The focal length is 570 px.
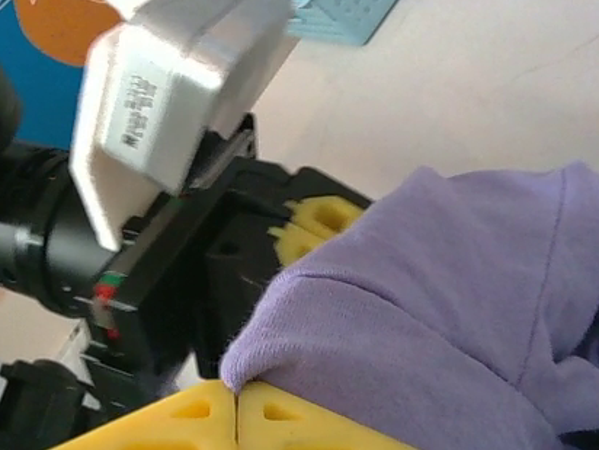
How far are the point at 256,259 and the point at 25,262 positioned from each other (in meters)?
0.082

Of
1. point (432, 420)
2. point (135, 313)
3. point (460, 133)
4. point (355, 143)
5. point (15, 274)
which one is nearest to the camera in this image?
point (432, 420)

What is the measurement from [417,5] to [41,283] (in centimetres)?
48.2

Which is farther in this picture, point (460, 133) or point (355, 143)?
point (355, 143)

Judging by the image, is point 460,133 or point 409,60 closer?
point 460,133

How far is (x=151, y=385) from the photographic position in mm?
154

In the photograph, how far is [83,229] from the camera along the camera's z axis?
0.172 m

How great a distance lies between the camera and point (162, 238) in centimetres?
15.0

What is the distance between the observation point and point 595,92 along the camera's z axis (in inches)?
14.20

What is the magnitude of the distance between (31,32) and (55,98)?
8.1cm

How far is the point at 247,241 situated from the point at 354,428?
0.284 ft

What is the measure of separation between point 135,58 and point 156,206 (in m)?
0.064

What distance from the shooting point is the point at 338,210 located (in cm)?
17.3

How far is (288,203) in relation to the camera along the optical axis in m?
0.169

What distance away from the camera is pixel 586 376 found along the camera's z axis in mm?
177

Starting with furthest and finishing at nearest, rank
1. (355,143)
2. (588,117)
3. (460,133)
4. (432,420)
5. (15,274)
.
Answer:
(355,143), (460,133), (588,117), (15,274), (432,420)

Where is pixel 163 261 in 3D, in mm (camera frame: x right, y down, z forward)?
(-35, 9, 144)

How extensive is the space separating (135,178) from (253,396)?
89mm

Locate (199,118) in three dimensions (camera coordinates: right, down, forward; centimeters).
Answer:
(-2.0, -2.2, 11.5)

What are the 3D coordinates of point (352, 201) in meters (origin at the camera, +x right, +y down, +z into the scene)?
(0.016, -0.007, 0.178)

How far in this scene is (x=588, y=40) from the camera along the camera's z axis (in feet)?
1.263

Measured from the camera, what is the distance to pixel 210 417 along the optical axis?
7.8 cm

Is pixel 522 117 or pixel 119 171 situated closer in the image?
pixel 119 171
